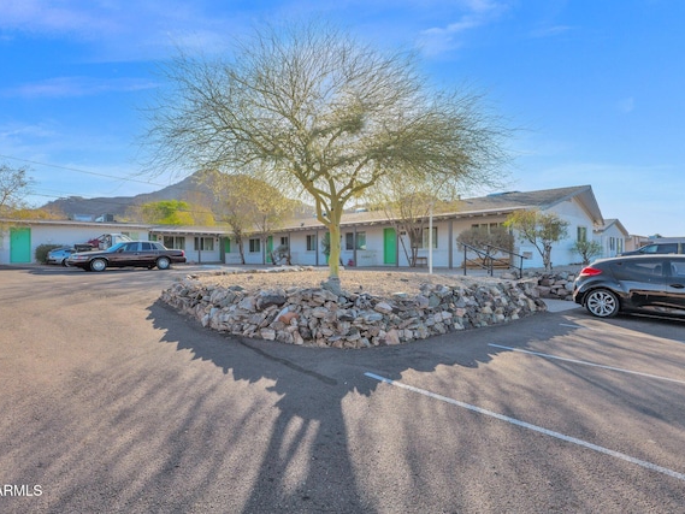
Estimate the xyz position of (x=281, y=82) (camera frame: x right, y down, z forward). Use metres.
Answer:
(-1.33, -3.78, 8.37)

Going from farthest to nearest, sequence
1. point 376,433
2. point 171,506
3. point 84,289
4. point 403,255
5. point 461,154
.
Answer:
point 403,255
point 84,289
point 461,154
point 376,433
point 171,506

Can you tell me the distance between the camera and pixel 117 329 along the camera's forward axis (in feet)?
21.6

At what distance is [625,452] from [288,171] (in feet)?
25.7

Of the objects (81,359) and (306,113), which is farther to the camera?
(306,113)

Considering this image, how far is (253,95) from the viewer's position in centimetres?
838

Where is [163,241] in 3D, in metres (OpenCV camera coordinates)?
(-14.96, -1.32, 32.24)

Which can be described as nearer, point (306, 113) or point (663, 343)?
point (663, 343)

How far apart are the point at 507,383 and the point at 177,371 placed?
3.81 m

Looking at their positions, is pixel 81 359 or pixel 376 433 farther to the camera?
pixel 81 359

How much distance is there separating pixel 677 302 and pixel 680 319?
13.9 inches

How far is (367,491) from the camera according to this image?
93.0 inches

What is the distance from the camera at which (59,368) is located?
4578mm

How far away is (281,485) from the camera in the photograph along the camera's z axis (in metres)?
2.41

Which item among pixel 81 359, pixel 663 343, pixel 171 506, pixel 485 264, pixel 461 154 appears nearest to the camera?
pixel 171 506

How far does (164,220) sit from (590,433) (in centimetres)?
7381

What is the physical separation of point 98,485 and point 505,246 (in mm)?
18261

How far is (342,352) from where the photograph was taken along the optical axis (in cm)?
560

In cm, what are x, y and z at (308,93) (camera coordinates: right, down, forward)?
(-74, -358, 845)

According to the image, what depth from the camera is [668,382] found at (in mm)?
4386

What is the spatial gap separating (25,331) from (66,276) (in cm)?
1080

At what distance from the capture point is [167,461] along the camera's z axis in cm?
265

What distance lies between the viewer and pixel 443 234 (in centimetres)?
2109
